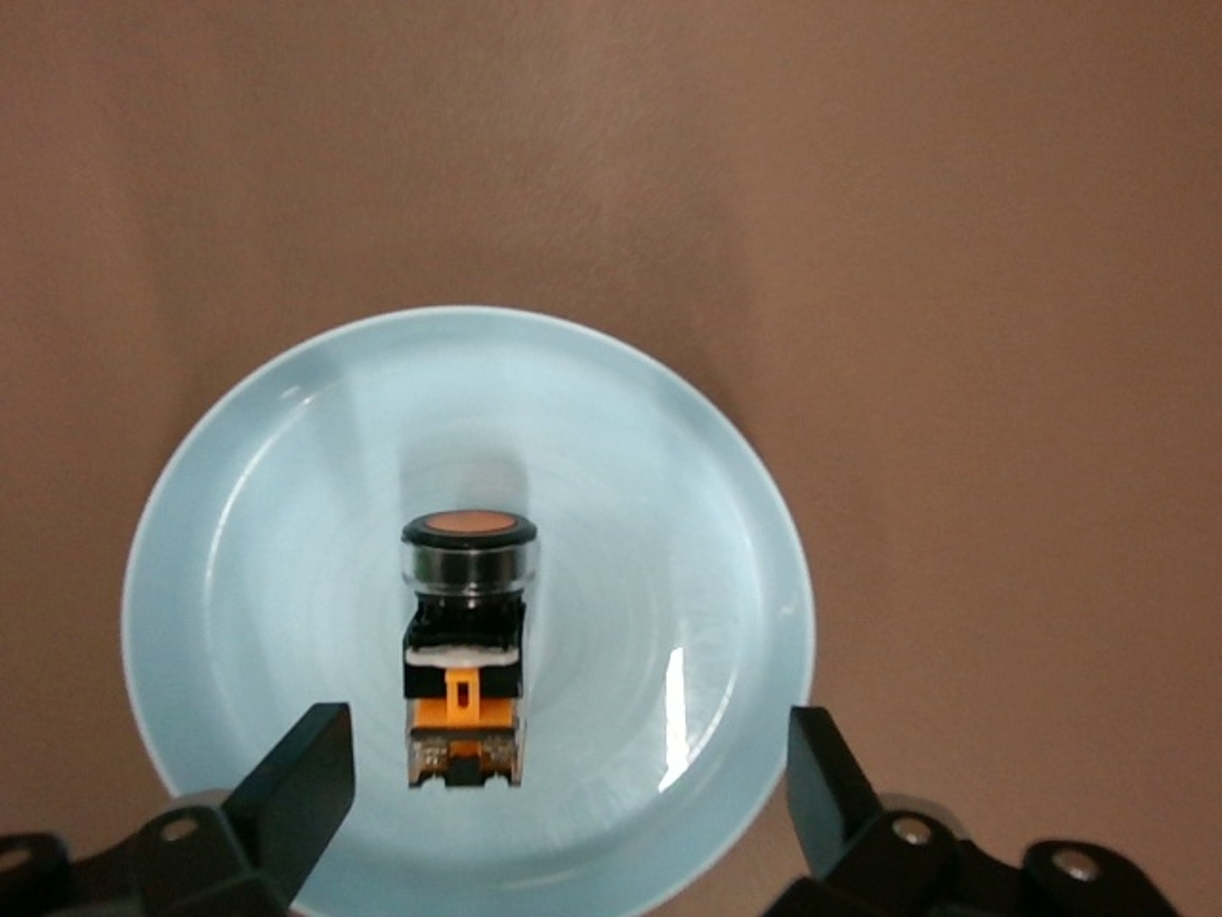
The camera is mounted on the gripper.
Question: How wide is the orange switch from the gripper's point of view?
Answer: I'd put it at 2.9 cm.

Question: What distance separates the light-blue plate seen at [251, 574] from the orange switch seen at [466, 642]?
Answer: It's about 7.4 cm.

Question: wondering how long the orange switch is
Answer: Around 7.0 cm long.

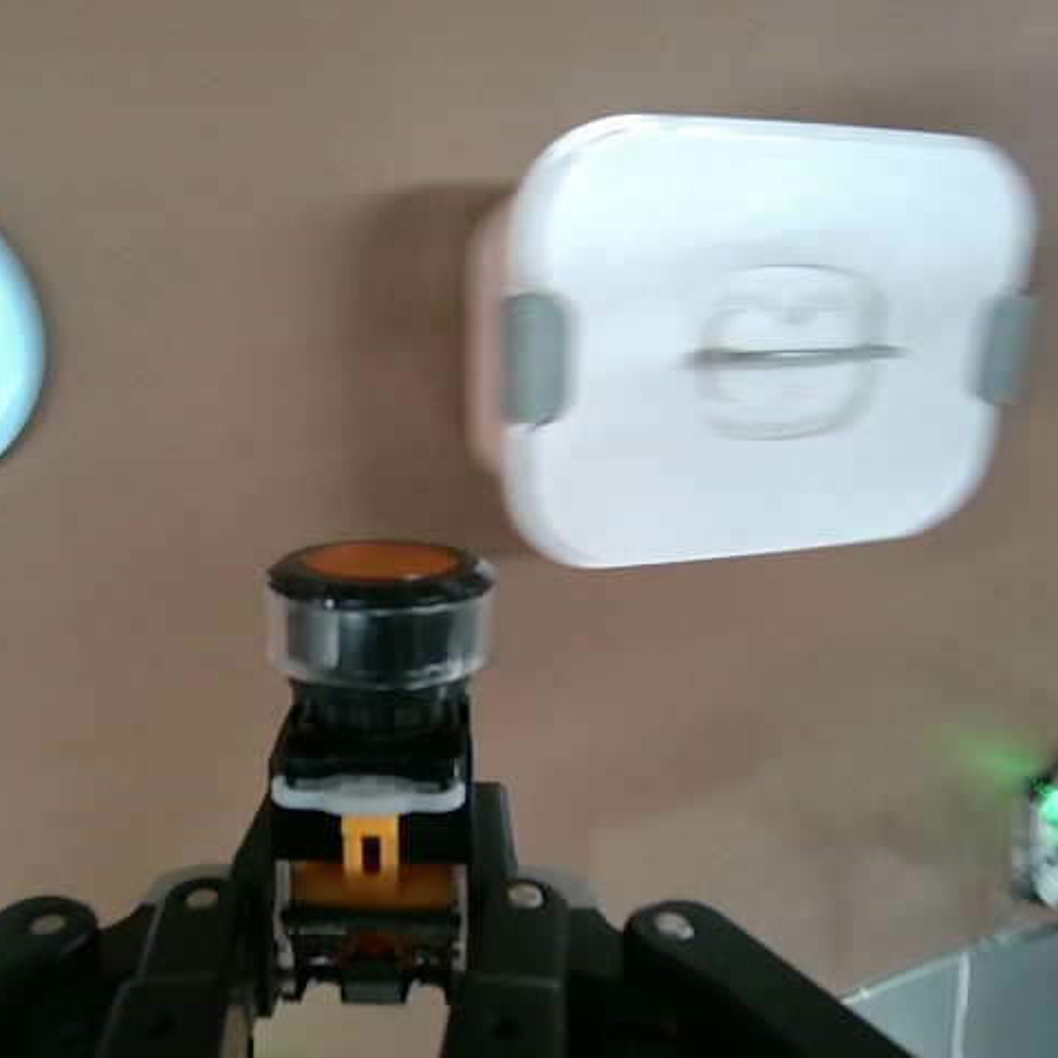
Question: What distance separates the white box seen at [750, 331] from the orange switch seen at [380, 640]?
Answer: It's about 41.4 cm.

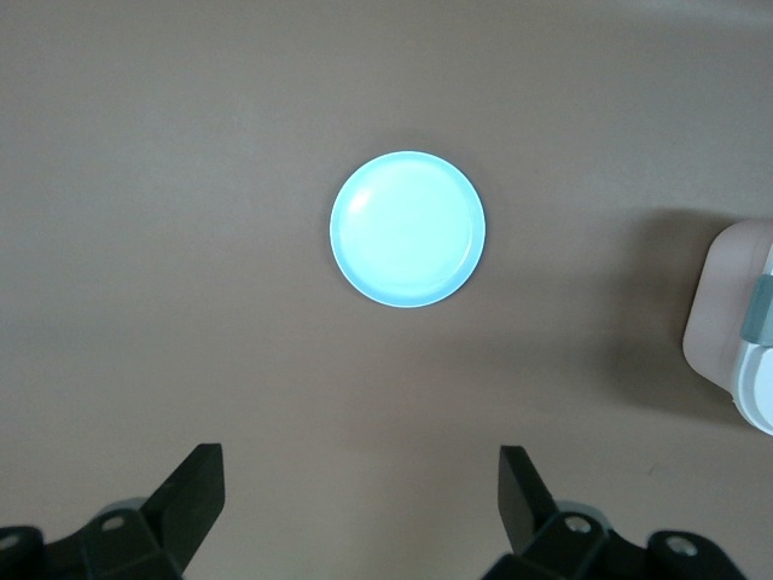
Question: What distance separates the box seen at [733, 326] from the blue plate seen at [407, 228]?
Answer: It's about 36.6 cm.

